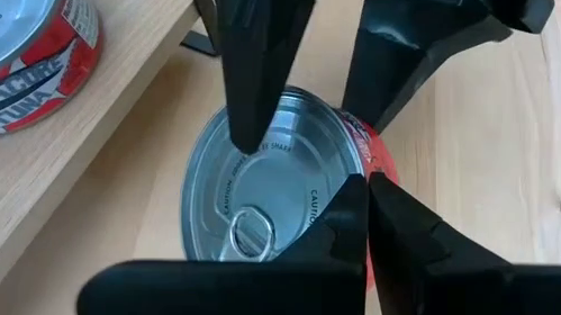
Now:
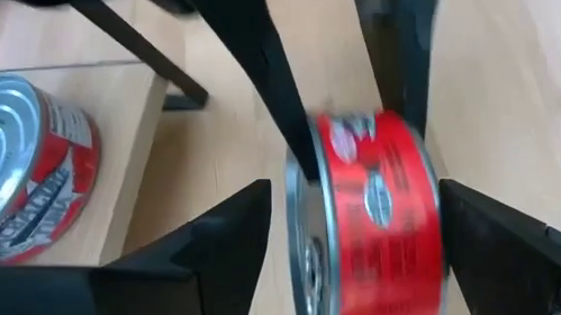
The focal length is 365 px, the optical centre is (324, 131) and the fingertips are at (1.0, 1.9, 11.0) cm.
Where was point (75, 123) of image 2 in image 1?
[87, 15]
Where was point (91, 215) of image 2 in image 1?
[66, 121]
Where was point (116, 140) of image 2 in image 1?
[122, 52]
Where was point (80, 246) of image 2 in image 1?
[38, 149]
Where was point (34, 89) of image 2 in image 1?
out of view
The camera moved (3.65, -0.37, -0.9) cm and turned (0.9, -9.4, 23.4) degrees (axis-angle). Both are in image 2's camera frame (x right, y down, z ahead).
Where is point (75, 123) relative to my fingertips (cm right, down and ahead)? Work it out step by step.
In image 1: (87, 15)
Lens distortion: small
With the camera's turn undone = (87, 15) rotated by (-0.9, 9.4, -23.4) degrees = (142, 114)
Disparity in x = 142 - 75 = 67 px
Pixels from centre = 142 - 324 = -182 px
Depth = (focal length * move right - pixels from centre * move ahead) / disparity = (365 * 3.65 - (-182) * (-0.9)) / 67 = (1332.25 - 163.8) / 67 = 1168.45 / 67 = 17.4 cm
Right of the camera: about -12.0 cm
Down from the camera: about -0.4 cm
Offset = (right, down, depth) - fingertips = (-12.0, -0.4, 17.4) - (1.0, 1.9, 11.0) = (-13.0, -2.3, 6.4) cm
Would the fingertips close on that exact spot? no
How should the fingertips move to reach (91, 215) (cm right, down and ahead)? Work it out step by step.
In image 1: (66, 121)
Lens distortion: small
With the camera's turn undone = (66, 121) rotated by (-0.9, 9.4, -23.4) degrees = (162, 210)
Disparity in x = 162 - 91 = 71 px
Pixels from centre = 162 - 324 = -162 px
Depth = (focal length * move right - pixels from centre * move ahead) / disparity = (365 * 3.65 - (-162) * (-0.9)) / 71 = (1332.25 - 145.8) / 71 = 1186.45 / 71 = 16.7 cm
Right of the camera = (x - centre x) * depth / focal length = (91 - 324) * 16.7 / 365 = -10.7 cm
Down from the camera = (y - centre y) * depth / focal length = (215 - 131) * 16.7 / 365 = 3.8 cm
Offset = (right, down, depth) - fingertips = (-10.7, 3.8, 16.7) - (1.0, 1.9, 11.0) = (-11.7, 1.9, 5.7) cm
Would the fingertips close on that exact spot? no
